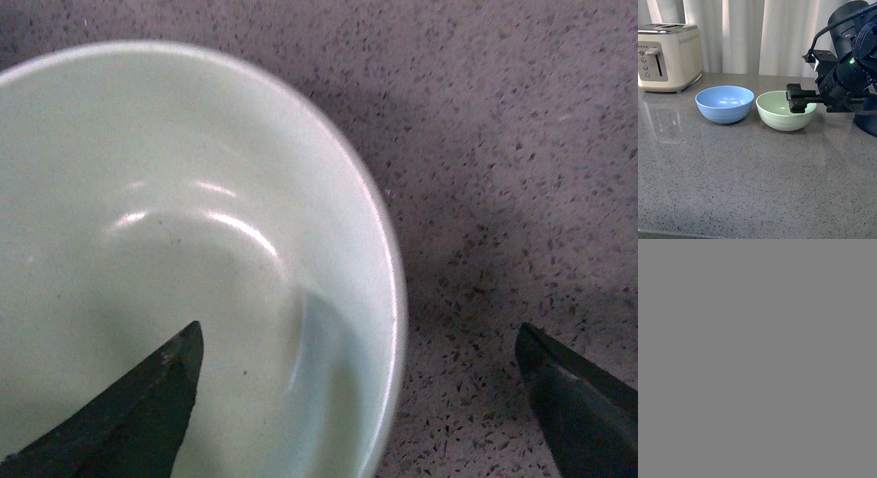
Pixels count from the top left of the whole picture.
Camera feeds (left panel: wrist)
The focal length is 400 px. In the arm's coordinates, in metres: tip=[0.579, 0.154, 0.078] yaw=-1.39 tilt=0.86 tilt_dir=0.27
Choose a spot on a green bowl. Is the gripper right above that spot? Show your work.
Green bowl: pixel (179, 249)
Spot straight below the gripper: (351, 335)
Offset right in the image ≈ -0.059 m
Offset up in the image ≈ 0.030 m
Image right, in the arm's axes = (cos(yaw), sin(yaw)) = (cos(-1.39), sin(-1.39)) = (0.180, -0.984)
Image up, in the arm's axes = (-sin(yaw), cos(yaw)) = (0.984, 0.180)
Move = offset right * image right + offset up * image up = -0.059 * (0.180, -0.984) + 0.030 * (0.984, 0.180) = (0.019, 0.063) m
New position = tip + move = (0.579, 0.154) + (0.019, 0.063) = (0.598, 0.217) m
Length of the move = sqrt(0.019^2 + 0.063^2) = 0.066 m
Lined up (within 0.02 m)? 0.066 >= 0.02, so no
